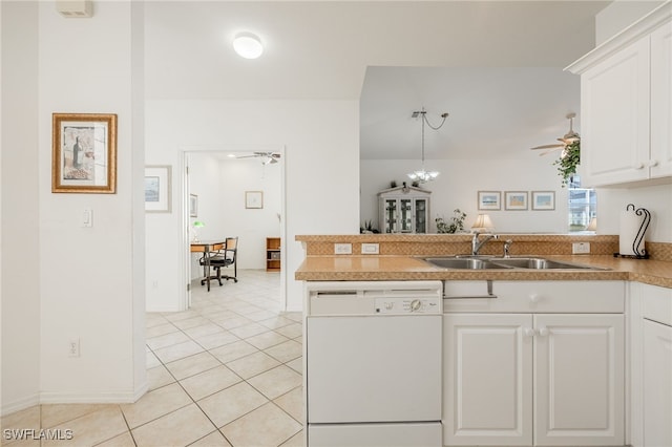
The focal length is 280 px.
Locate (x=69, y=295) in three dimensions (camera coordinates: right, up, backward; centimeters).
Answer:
(-163, -44, -173)

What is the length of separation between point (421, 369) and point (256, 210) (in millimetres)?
6056

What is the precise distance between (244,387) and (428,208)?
5473 millimetres

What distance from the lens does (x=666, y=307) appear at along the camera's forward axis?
44.4 inches

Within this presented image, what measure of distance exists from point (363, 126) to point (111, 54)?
4262 millimetres

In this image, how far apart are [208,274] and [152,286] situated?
116 centimetres

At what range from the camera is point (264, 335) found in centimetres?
277

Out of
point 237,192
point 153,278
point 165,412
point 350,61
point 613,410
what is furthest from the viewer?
point 237,192

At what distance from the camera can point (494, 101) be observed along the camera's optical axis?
4.89 metres

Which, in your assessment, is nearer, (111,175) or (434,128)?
(111,175)

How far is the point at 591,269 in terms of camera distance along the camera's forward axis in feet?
4.47

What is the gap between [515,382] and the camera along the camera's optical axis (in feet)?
4.22

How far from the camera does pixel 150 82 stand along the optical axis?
3117 millimetres

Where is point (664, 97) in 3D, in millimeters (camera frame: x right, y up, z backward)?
(1618, 624, -1396)

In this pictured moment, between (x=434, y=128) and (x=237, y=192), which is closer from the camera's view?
(x=434, y=128)

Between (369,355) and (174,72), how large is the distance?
10.8 ft

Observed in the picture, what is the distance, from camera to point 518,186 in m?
6.66

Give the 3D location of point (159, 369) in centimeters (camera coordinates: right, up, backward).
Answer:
(-134, -111, -214)

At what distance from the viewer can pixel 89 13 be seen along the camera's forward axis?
1.71 metres

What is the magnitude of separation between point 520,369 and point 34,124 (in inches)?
118

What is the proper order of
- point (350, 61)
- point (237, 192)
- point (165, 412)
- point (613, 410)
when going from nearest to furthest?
point (613, 410) → point (165, 412) → point (350, 61) → point (237, 192)

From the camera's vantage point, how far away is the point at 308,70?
9.46 feet

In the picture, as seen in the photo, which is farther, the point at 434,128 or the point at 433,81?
the point at 434,128
